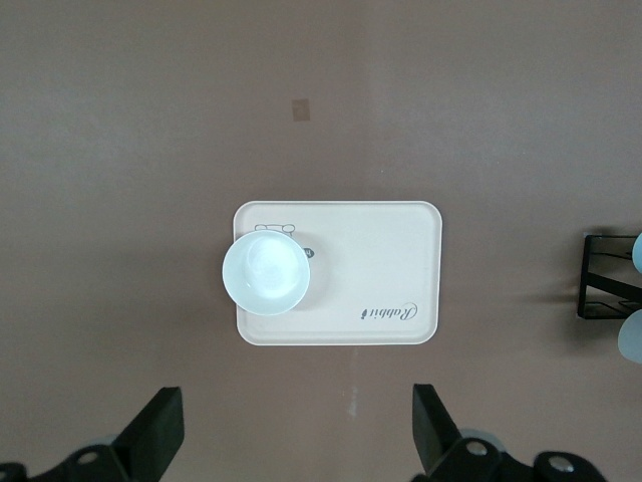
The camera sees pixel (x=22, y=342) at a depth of 59.8 cm.
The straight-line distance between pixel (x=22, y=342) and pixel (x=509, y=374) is 76.5 cm.
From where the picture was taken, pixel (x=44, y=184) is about 56.1 cm away.
